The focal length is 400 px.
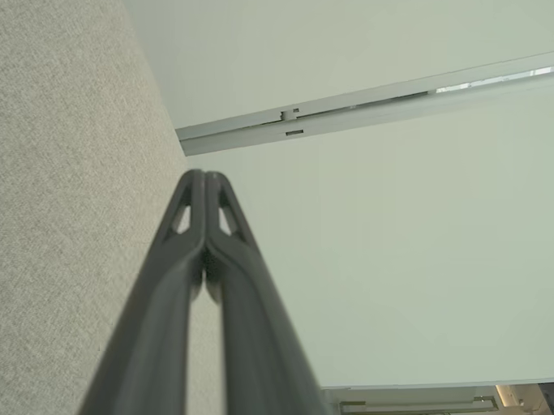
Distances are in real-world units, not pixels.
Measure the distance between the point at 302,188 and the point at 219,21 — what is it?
38.5cm

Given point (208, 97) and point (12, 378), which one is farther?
point (208, 97)

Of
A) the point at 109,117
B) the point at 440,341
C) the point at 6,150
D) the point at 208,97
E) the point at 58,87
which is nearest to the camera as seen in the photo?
the point at 6,150

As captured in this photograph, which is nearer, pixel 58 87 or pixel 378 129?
pixel 58 87

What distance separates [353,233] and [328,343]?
1.399 feet

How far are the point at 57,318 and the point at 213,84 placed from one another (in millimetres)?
593

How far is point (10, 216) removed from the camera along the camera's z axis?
15.2cm

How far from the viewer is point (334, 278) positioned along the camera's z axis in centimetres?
103.5

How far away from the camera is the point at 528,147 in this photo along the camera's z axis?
0.803 meters

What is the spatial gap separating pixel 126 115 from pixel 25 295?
142mm

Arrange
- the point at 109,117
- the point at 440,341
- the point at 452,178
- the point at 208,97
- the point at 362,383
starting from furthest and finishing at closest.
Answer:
1. the point at 362,383
2. the point at 440,341
3. the point at 452,178
4. the point at 208,97
5. the point at 109,117

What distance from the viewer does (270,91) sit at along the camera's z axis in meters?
0.714

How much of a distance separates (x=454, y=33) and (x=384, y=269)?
54.3 cm

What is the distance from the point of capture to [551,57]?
69.4cm

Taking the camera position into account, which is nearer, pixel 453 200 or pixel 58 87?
pixel 58 87

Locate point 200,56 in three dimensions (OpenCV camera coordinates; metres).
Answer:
(-0.130, -0.267, 0.663)

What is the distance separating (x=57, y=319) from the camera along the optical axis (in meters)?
0.178

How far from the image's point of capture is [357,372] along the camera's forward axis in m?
1.294

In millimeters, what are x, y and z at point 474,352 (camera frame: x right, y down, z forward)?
(510, 378, 1199)

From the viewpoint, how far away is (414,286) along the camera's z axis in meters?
1.042

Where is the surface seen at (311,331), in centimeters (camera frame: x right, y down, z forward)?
(8.8, 33.8, 117.5)

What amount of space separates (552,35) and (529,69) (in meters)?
0.058

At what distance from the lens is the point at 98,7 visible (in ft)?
0.768
